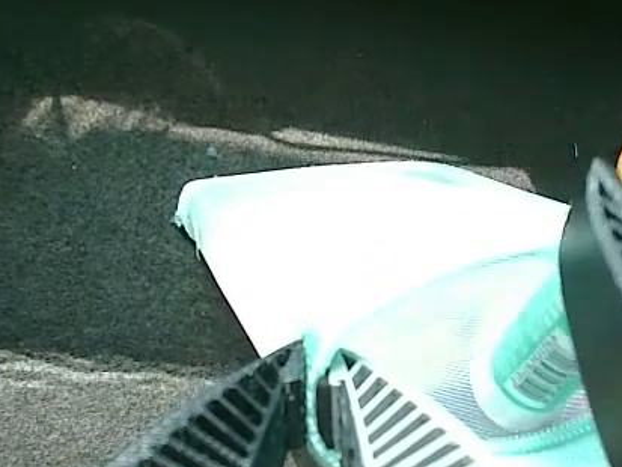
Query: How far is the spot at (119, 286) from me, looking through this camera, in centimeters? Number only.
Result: 27.0
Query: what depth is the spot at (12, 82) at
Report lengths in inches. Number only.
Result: 11.1
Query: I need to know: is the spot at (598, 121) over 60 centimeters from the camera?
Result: No
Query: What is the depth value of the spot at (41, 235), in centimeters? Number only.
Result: 27.3
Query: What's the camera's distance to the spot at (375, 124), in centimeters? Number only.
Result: 28.5
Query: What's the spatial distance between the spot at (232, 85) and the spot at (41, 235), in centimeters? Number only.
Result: 9.5
